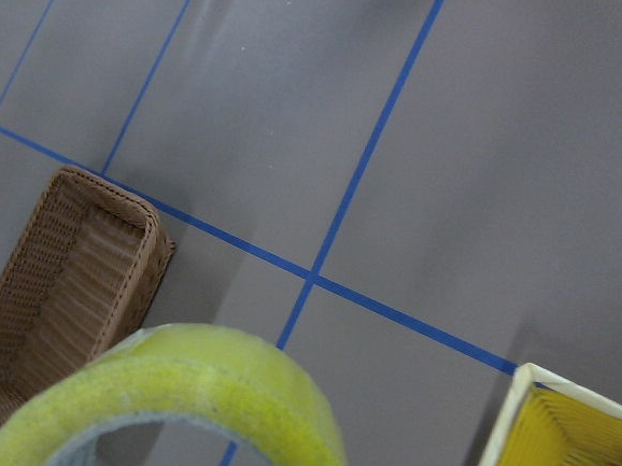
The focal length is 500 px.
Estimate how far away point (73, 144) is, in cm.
79.6
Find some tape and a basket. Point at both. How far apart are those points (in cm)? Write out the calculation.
Tape: at (210, 376), depth: about 10.4 cm
Basket: at (75, 287), depth: about 68.4 cm
Difference in the image plane: about 27.1 cm
Depth difference = 68.4 - 10.4 = 58.0 cm
Total distance = sqrt(difference in the image plane^2 + depth difference^2) = sqrt(27.1^2 + 58.0^2) = 64.0 cm
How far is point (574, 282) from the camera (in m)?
0.39
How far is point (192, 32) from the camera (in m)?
0.72
